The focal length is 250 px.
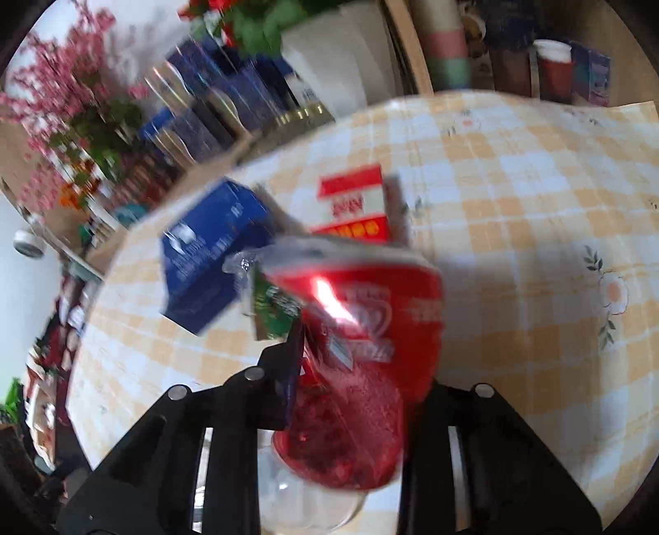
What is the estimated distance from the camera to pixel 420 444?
51 millimetres

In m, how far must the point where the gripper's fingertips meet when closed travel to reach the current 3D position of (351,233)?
0.07

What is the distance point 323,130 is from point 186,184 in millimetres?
458

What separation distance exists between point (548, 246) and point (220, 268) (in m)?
0.24

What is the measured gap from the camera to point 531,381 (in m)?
0.09

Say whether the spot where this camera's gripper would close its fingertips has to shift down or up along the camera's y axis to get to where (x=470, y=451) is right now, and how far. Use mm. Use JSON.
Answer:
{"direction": "down", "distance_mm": 17}

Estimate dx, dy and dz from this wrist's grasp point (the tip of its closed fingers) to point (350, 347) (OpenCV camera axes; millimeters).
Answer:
(6, -10, -50)

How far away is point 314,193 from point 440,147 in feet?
0.45

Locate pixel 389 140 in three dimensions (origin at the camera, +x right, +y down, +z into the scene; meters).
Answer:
(0.067, -0.138, 0.255)

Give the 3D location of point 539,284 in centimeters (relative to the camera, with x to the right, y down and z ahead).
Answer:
(12.8, 1.3, 11.5)

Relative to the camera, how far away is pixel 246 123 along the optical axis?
549 mm

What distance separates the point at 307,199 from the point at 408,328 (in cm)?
19.9

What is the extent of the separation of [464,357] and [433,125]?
24.6 cm

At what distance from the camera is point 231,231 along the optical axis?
248 millimetres

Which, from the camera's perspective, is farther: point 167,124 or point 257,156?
point 167,124

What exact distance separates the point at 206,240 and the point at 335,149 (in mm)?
184

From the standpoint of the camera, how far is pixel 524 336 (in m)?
0.11

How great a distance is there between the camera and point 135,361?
229 mm

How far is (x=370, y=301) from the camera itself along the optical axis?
79 mm

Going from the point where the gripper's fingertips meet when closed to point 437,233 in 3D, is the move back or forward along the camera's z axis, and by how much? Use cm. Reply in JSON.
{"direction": "forward", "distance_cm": 3.7}

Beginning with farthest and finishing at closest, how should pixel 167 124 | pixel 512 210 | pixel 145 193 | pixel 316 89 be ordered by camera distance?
pixel 145 193 > pixel 167 124 > pixel 316 89 > pixel 512 210

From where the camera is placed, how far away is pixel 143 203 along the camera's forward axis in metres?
0.57

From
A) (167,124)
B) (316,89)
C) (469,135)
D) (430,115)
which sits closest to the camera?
(469,135)

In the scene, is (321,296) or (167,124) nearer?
(321,296)

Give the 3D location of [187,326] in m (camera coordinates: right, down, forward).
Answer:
(-0.127, 0.055, 0.195)

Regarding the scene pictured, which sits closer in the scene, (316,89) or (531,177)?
(531,177)

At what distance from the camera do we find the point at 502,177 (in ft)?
0.55
